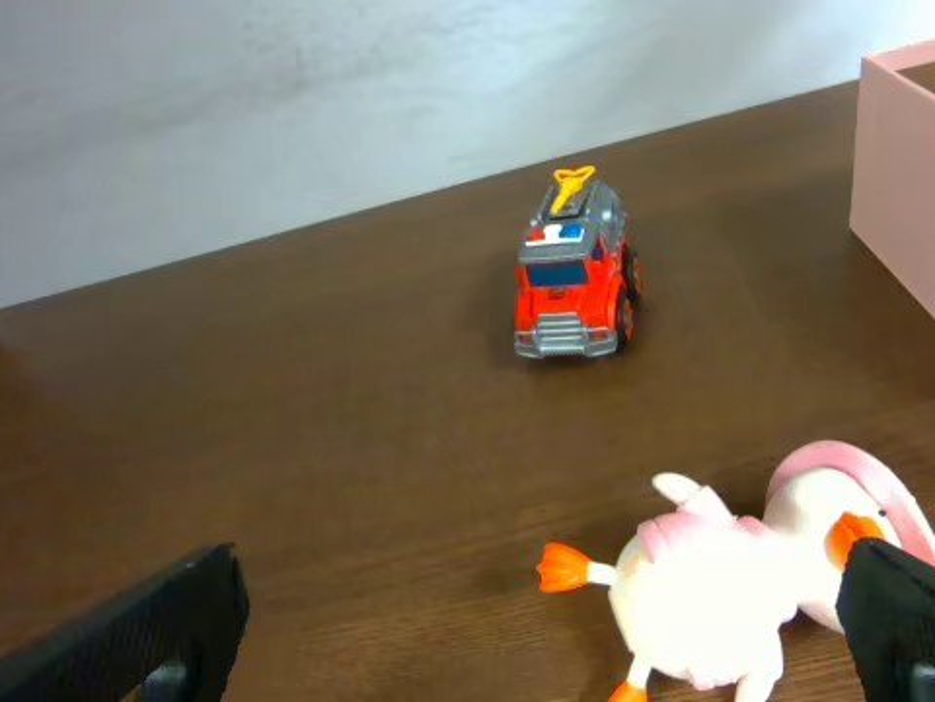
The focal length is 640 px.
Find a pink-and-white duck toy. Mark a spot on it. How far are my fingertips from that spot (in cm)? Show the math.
Where the fingertips would meet: at (540, 576), depth: about 9.5 cm
Pink-and-white duck toy: at (715, 574), depth: about 19.2 cm
Forward = object depth - fingertip depth = 19.2 - 9.5 = 9.7 cm
Right of the fingertips: about 5.2 cm
Down from the fingertips: about 3.4 cm
Total distance = sqrt(forward^2 + right^2 + down^2) = sqrt(9.7^2 + 5.2^2 + 3.4^2) = 11.5 cm
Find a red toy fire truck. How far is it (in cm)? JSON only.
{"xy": [577, 301], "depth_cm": 32.5}
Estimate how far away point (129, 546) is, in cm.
32.9
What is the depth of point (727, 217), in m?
0.434
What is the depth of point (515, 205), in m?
0.528
